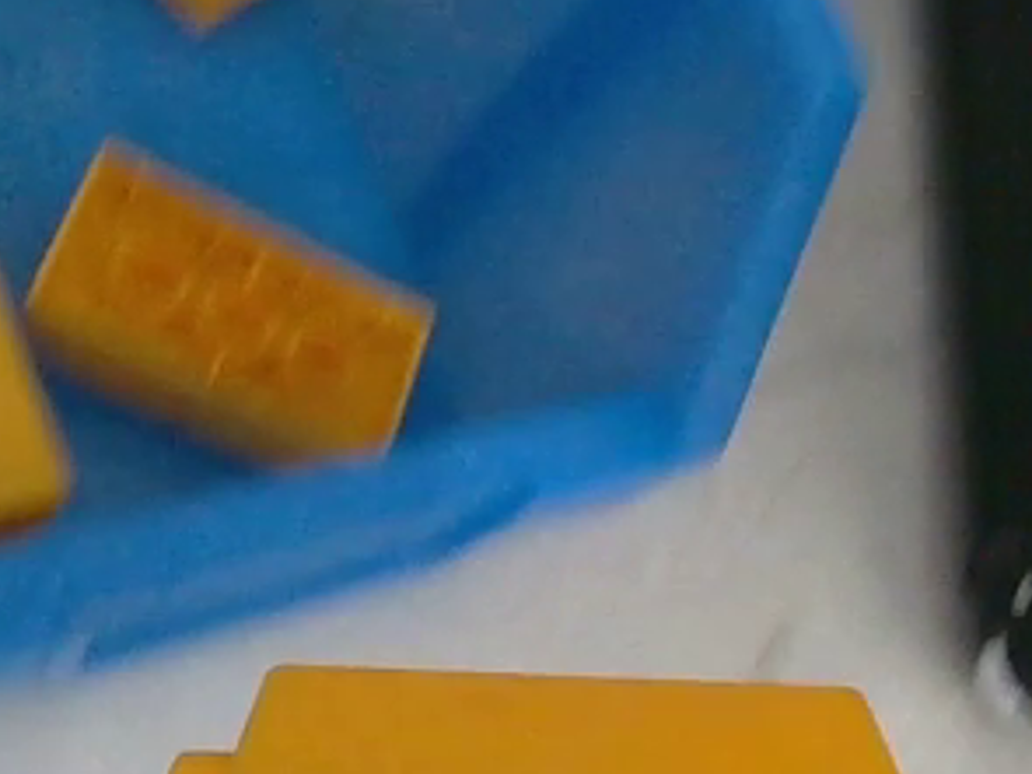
- For someone facing the lens head-on, which arm, left or right, would have to reach across their body to touch the orange-yellow lego at (176, 302)?
= left
- Suppose a camera move to centre the orange-yellow lego at (176, 302) is too large. Which side of centre will the orange-yellow lego at (176, 302) end up on, left or right?
= right
